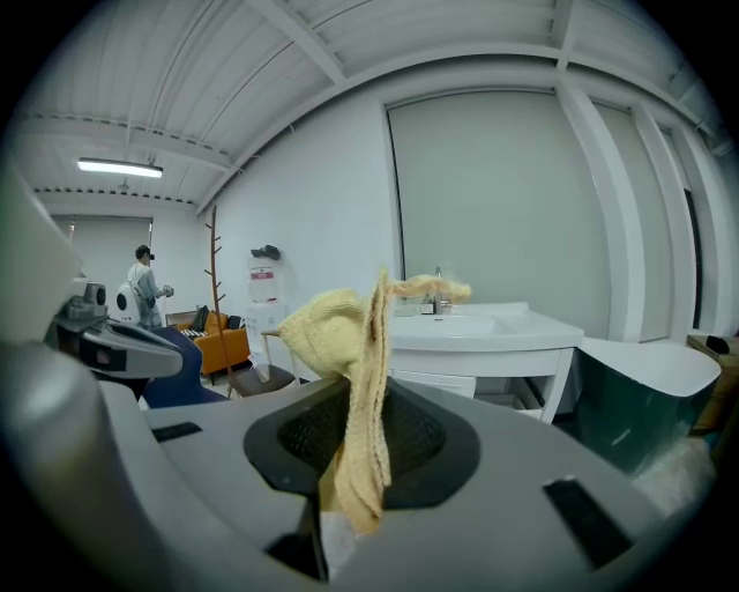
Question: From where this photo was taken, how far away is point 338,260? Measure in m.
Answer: roughly 1.26 m

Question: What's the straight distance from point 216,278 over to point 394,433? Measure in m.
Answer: roughly 3.40 m

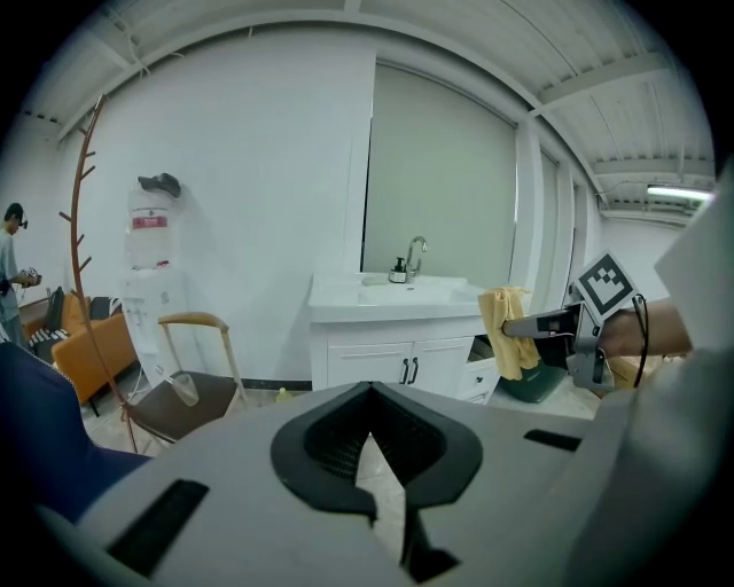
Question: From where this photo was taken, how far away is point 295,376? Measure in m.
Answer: roughly 1.04 m

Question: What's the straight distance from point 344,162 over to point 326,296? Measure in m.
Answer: roughly 0.77 m

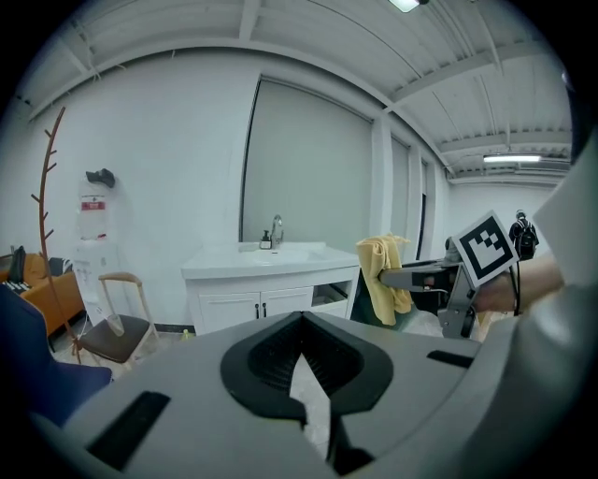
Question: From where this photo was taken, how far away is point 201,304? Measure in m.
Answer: roughly 0.55 m

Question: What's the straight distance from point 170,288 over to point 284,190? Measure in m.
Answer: roughly 1.28 m

